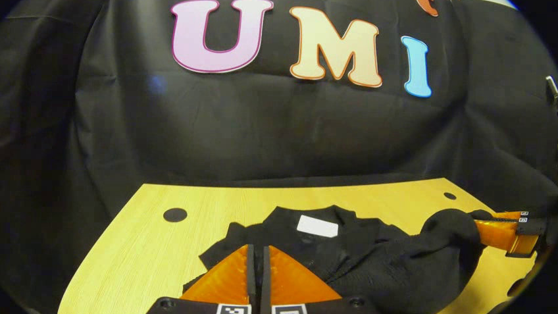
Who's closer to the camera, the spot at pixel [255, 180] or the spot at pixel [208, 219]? the spot at pixel [208, 219]
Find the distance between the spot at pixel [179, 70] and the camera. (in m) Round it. about 0.49 m
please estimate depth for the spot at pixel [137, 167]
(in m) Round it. about 0.57 m
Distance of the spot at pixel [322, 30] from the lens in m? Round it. about 0.54 m
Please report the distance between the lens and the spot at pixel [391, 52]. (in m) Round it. about 0.61 m
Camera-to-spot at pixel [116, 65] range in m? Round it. about 0.45 m
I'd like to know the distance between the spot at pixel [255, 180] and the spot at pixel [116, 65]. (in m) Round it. about 0.63 m
